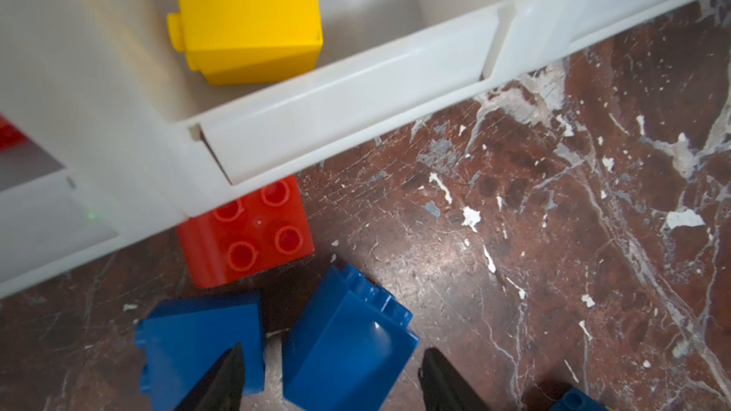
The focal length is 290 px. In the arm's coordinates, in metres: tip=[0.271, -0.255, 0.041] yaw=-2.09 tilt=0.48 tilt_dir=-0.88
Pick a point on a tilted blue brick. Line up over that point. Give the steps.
Tilted blue brick: pixel (345, 345)
Spot straight below the gripper: (328, 363)
Gap right in the image ≈ 0.006 m
Gap up in the image ≈ 0.004 m
Image right, in the arm's axes = (cos(yaw), sin(yaw)) = (cos(-2.09), sin(-2.09)) = (-0.496, -0.868)
Image up, in the arm's axes = (-sin(yaw), cos(yaw)) = (0.868, -0.496)
Move = gap right × image right + gap up × image up = 0.006 × (-0.496, -0.868) + 0.004 × (0.868, -0.496) = (0.000, -0.007) m
Target = tip + move = (0.271, -0.255) + (0.000, -0.007) = (0.271, -0.262) m
Distance to move = √(0.000² + (-0.007)²) = 0.007 m
Lined up before moving (within 0.02 m)? 0.007 < 0.02, so yes
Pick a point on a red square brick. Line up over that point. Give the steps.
Red square brick: pixel (249, 233)
Spot straight below the gripper: (328, 363)
Gap right in the image ≈ -0.027 m
Gap up in the image ≈ 0.039 m
Image right, in the arm's axes = (cos(yaw), sin(yaw)) = (cos(-2.09), sin(-2.09)) = (-0.496, -0.868)
Image up, in the arm's axes = (-sin(yaw), cos(yaw)) = (0.868, -0.496)
Move = gap right × image right + gap up × image up = -0.027 × (-0.496, -0.868) + 0.039 × (0.868, -0.496) = (0.047, 0.004) m
Target = tip + move = (0.271, -0.255) + (0.047, 0.004) = (0.318, -0.251) m
Distance to move = √(0.047² + 0.004²) = 0.047 m
Lined up before moving (within 0.02 m)? 0.047 ≥ 0.02, so no
